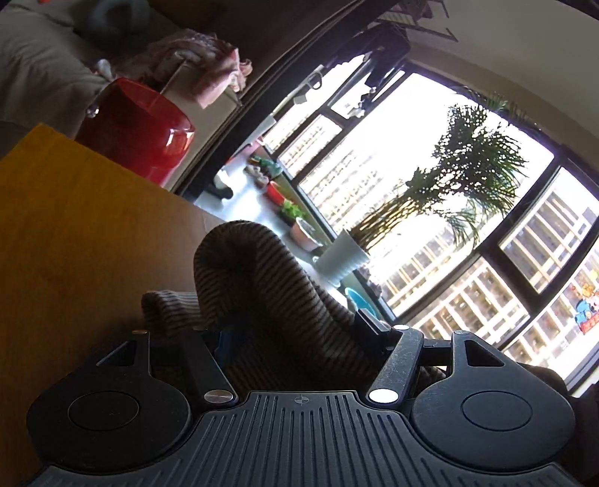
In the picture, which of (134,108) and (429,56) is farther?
(429,56)

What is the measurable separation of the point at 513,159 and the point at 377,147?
1.437 m

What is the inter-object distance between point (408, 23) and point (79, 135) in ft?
10.297

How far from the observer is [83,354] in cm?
12.5

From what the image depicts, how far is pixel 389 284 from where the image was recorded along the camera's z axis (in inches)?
87.66

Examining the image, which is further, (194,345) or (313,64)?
(313,64)

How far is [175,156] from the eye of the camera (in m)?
0.531

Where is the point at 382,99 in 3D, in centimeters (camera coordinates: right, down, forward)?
(93.1, -168.0, 278.6)

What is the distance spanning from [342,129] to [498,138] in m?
1.818

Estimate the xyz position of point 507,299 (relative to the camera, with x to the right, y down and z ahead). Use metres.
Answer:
(1.514, 0.378, 1.609)

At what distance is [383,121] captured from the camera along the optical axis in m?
2.734

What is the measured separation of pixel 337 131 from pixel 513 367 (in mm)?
3334

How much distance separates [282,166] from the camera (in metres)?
3.451

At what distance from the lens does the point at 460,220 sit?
188.8cm

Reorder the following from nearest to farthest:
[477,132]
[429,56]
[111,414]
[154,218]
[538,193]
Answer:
1. [111,414]
2. [154,218]
3. [538,193]
4. [477,132]
5. [429,56]

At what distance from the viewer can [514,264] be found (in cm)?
161.0

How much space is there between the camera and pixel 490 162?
5.517 ft

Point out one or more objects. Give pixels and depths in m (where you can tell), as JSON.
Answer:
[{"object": "brown-and-cream striped garment", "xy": [258, 285]}, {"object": "wooden table", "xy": [75, 225], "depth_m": 0.181}]
